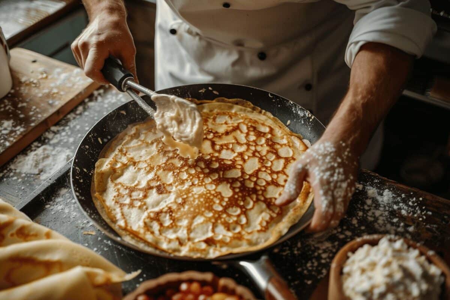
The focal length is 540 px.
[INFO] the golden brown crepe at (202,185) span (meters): 0.285
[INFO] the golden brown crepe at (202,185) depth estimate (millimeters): 722
